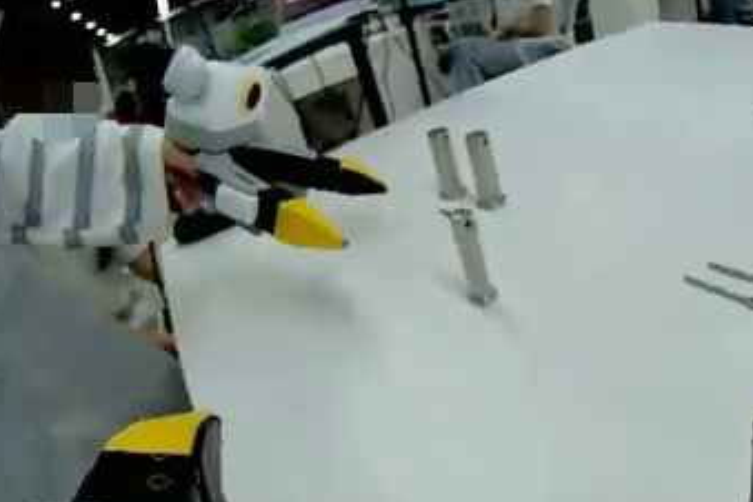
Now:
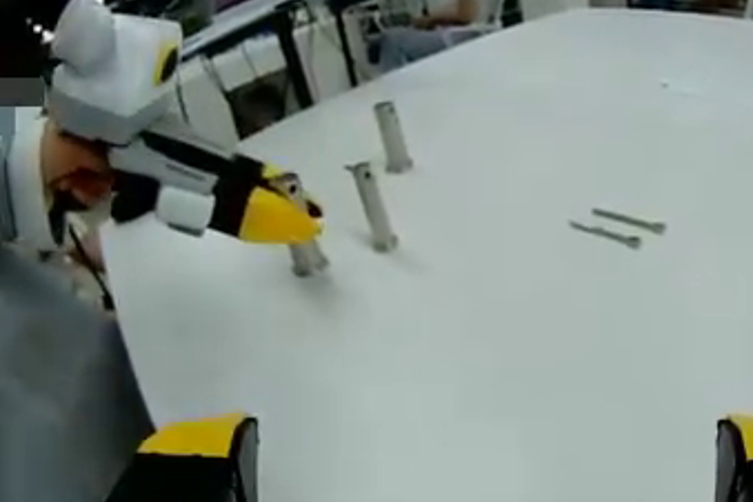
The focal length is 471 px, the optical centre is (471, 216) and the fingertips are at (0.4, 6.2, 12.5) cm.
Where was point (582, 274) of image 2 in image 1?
[698, 338]
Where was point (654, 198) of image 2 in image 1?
out of view
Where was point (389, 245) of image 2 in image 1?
[487, 298]
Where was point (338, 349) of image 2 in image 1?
[430, 398]
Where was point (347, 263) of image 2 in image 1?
[440, 312]
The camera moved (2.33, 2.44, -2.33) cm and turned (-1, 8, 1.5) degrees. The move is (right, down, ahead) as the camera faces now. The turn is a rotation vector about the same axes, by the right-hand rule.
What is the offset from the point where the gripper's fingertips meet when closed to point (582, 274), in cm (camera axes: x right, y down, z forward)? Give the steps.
Match in image 1: (698, 338)
Lens distortion: too large to triangulate
Estimated depth ≈ 26.8 cm
Right of the camera = (x - centre x) * depth / focal length = (582 - 471) * 26.8 / 471 = 6.3 cm
Down from the camera = (y - centre y) * depth / focal length = (274 - 216) * 26.8 / 471 = 3.3 cm
Offset = (right, down, depth) - fingertips = (6.3, 3.3, 26.8) - (0.4, 6.2, 12.5) = (5.9, -2.9, 14.3) cm
Would closing now pinch that exact spot? no
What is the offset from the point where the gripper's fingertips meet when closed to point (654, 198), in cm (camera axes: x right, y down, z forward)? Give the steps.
Match in image 1: out of view, so can't triangulate
Estimated depth ≈ 32.2 cm
Right of the camera ≈ 13.1 cm
Down from the camera ≈ -1.3 cm
Offset = (right, down, depth) - fingertips = (13.1, -1.3, 32.2) - (0.4, 6.2, 12.5) = (12.7, -7.5, 19.7) cm
Would closing now pinch that exact spot? no
